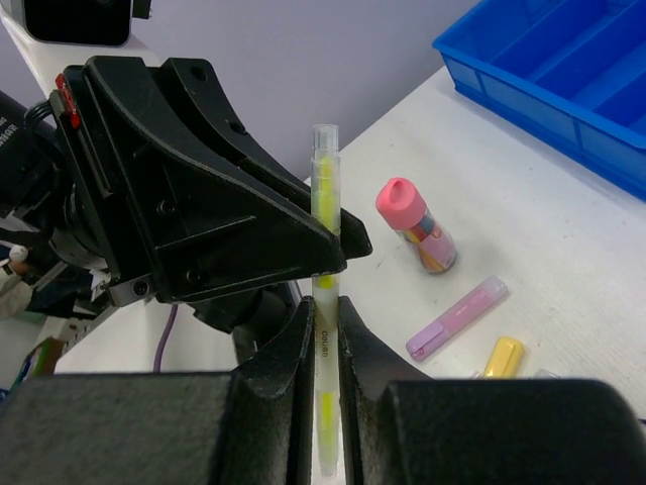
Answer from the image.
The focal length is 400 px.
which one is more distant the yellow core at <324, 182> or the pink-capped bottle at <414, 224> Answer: the pink-capped bottle
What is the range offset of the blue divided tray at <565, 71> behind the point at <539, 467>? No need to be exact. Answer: 0.41 metres
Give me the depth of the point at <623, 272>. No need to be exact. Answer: 0.34 metres
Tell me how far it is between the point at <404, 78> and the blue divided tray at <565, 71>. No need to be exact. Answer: 0.30 metres
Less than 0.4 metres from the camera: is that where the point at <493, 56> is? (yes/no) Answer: no
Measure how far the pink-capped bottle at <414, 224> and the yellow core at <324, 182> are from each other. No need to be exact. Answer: 0.27 metres
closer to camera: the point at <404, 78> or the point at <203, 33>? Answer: the point at <203, 33>
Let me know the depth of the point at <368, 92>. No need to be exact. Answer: 0.69 metres
